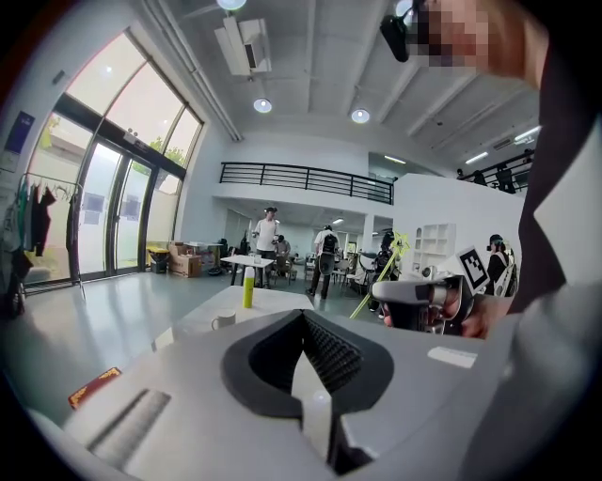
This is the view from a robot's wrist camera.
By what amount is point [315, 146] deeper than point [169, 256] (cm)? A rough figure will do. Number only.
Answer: 168
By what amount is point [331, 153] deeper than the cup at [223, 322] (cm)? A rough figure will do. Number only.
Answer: 393
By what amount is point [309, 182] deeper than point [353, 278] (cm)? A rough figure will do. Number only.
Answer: 112
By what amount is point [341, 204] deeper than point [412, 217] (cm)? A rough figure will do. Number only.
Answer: 98
